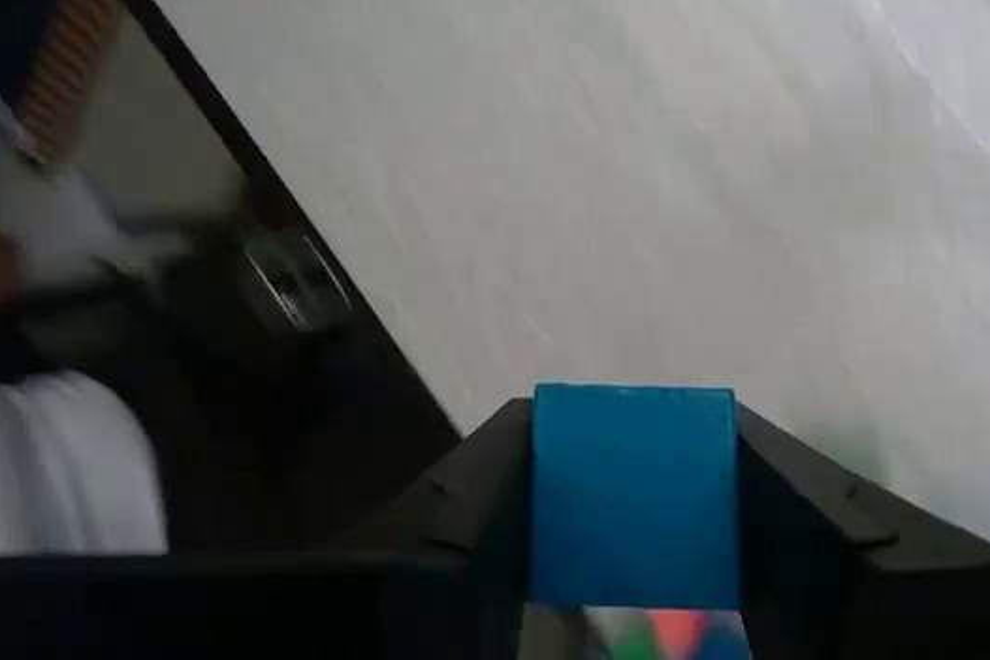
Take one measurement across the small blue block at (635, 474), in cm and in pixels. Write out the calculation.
Real size ≈ 3.1 cm
Edge pixels: (634, 605), (637, 385)
Size in the image = sqrt((637 - 634)^2 + (605 - 385)^2) = 220 px
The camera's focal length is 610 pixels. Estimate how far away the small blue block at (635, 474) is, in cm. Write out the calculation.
Distance from the camera = focal length * real size / size in the image = 610 * 3.1 / 220 = 8.6 cm
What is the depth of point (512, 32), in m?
0.314
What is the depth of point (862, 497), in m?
0.067
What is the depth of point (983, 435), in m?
0.270
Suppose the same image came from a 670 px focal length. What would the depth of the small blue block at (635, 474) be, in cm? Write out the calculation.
Distance from the camera = focal length * real size / size in the image = 670 * 3.1 / 220 = 9.4 cm
